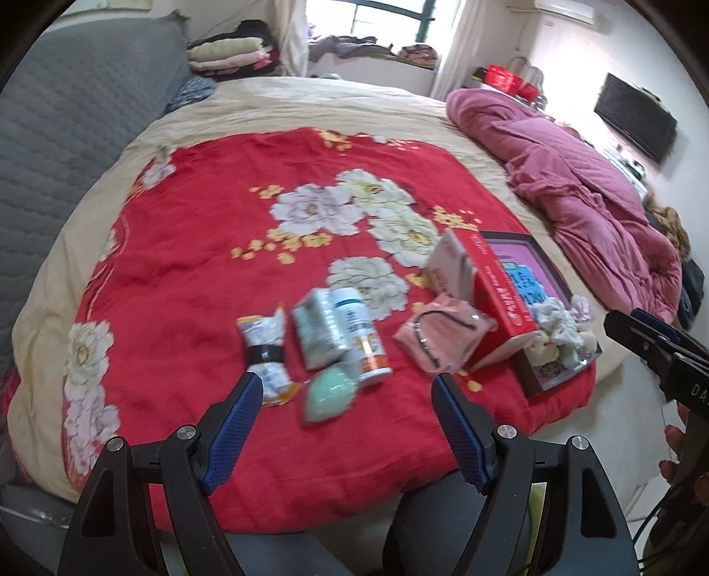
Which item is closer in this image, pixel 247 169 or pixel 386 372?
pixel 386 372

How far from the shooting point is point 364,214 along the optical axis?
0.472m

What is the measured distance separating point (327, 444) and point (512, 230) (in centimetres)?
59.3

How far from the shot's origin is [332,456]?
235 mm

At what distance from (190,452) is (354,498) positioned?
21.7 cm

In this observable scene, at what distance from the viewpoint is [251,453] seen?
22.3cm

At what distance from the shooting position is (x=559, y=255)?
0.542 m

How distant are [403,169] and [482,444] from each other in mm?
655

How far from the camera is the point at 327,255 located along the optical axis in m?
0.392

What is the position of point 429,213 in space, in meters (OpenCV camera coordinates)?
(0.160, -0.181, 0.518)

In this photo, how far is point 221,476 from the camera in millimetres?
67

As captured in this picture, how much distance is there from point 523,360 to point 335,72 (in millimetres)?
2935

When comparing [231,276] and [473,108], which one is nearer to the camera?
[231,276]

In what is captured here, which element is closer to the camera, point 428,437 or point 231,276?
point 428,437

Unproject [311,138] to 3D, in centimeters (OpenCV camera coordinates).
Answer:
(-9.3, -40.4, 57.8)

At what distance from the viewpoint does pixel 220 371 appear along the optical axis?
0.267 metres

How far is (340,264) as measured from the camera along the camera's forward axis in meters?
0.385

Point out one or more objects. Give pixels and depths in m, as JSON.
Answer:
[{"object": "red floral blanket", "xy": [213, 275], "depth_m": 0.336}]
